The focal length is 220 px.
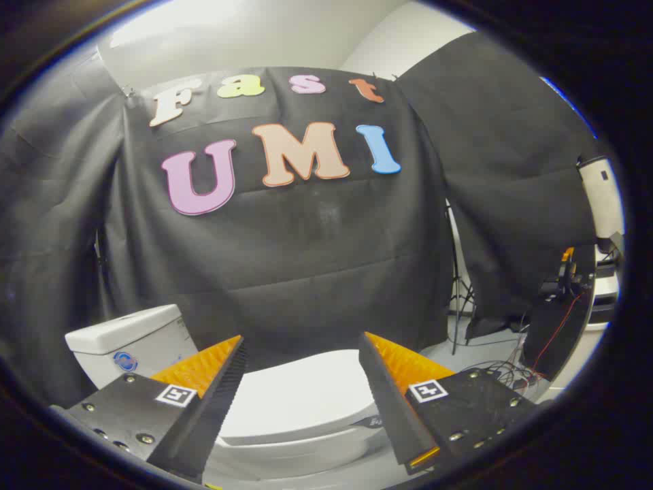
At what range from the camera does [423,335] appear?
977 millimetres

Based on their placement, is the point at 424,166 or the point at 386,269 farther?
the point at 424,166

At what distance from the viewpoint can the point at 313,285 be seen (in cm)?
80.1

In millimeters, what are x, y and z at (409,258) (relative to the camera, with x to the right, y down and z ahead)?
(361, 63, 925)

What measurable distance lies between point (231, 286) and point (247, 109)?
87.2 cm

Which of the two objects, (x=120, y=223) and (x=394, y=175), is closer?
(x=120, y=223)

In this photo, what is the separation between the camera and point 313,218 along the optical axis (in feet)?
2.727

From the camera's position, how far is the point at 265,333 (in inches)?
29.44

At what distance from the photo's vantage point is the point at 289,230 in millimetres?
800

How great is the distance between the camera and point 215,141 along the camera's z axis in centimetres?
72.7

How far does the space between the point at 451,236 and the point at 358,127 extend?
0.787 metres

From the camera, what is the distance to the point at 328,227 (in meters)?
0.844

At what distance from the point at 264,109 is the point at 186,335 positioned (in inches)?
41.20

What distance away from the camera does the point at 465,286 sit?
43.24 inches

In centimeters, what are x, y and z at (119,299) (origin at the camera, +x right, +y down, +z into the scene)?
(-75.9, 22.3, 53.1)

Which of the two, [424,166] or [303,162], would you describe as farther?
[424,166]

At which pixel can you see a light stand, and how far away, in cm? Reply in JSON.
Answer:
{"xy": [458, 286], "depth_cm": 109.1}

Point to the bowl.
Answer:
(298, 454)

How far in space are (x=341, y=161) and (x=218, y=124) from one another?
567 mm

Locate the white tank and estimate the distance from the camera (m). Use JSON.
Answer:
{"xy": [132, 340], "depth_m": 0.234}
